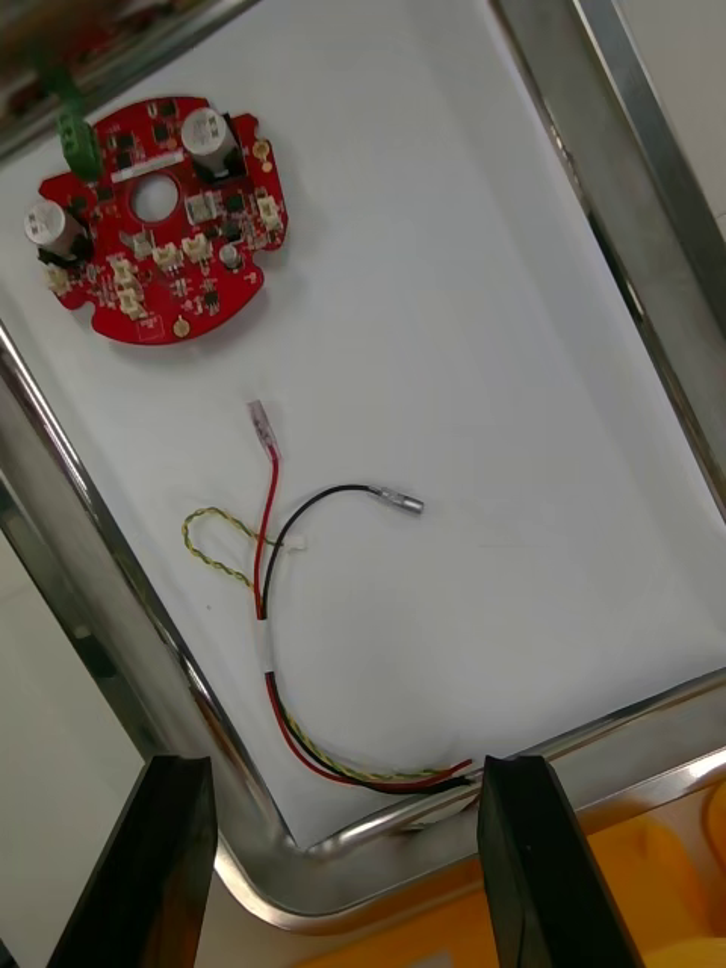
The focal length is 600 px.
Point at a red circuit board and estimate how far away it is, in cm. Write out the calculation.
Pixel: (188, 297)
Edges: (139, 103), (186, 337)
Span in pixels = sqrt((186 - 139)^2 + (337 - 103)^2) = 239 px
True span ≈ 9.0 cm
Depth = focal length * true span / span in pixels = 600 * 9.0 / 239 = 22.6 cm
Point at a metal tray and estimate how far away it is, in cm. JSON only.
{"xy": [49, 505], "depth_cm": 22.2}
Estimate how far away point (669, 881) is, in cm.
22.1
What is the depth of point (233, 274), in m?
0.21
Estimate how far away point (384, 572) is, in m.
0.23
